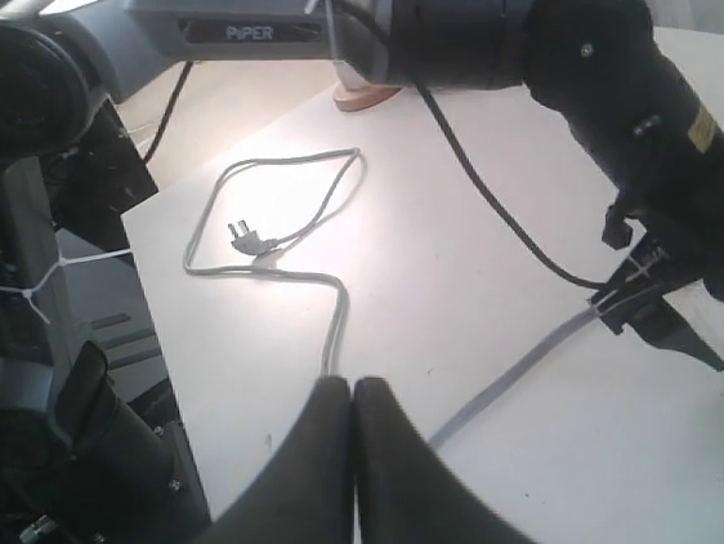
Query: Depth reading at pixel (307, 53) (millimeters)?
Result: roughly 322 millimetres
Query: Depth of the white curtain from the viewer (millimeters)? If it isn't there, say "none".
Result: none
Query: Find a plug. Give the pixel, then the depth in millimeters. If it isn't there, say "none".
Result: (244, 237), 759 millimetres
